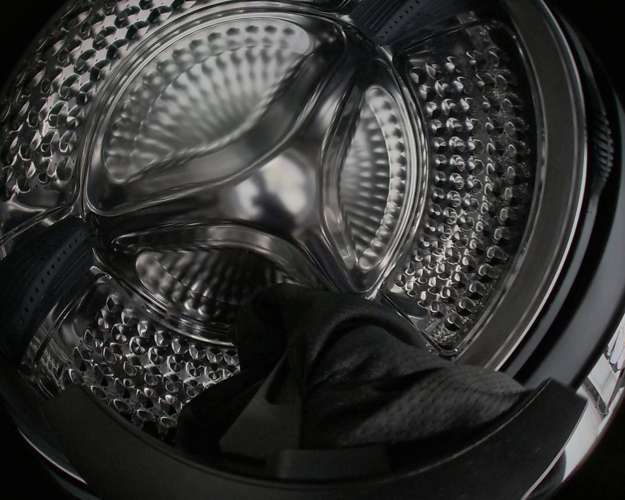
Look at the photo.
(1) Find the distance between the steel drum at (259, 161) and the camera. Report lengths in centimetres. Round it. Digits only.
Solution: 15
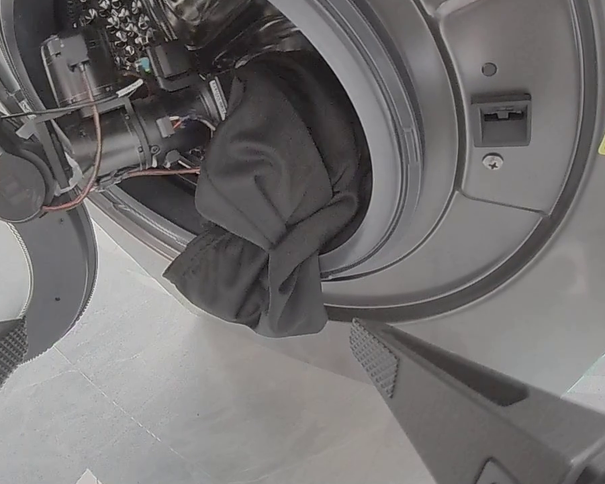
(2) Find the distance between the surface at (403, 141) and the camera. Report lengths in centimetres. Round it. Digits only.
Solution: 14
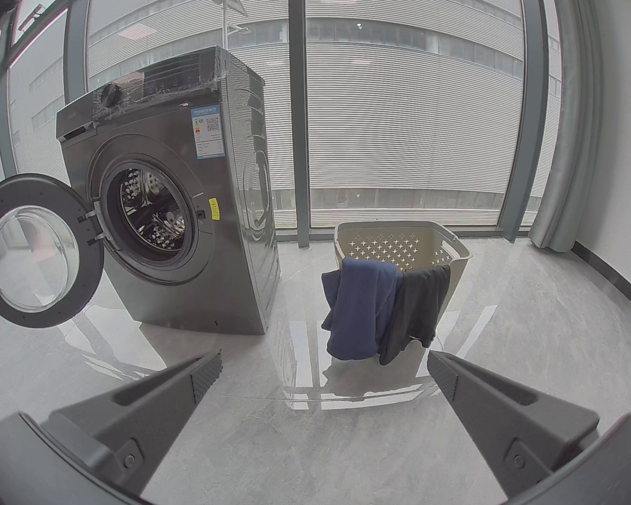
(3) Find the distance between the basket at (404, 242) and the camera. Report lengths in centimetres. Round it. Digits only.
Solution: 76
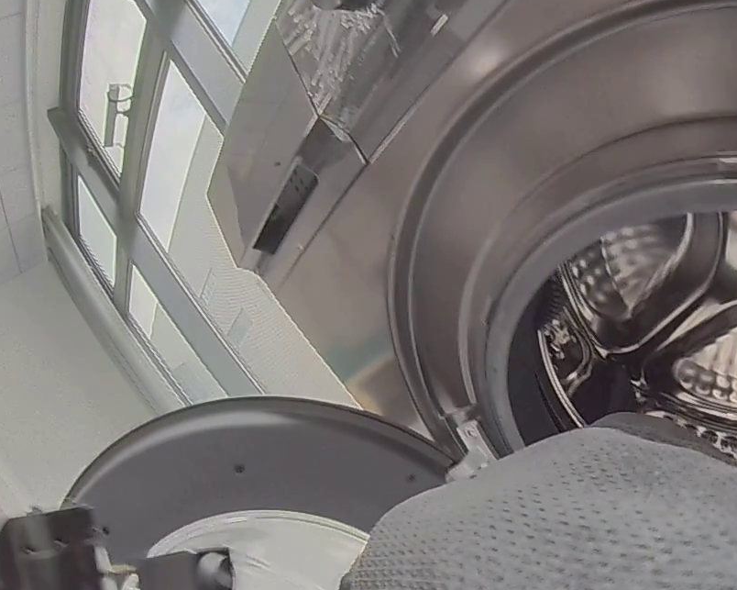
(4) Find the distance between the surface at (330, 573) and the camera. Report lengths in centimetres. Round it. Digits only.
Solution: 32
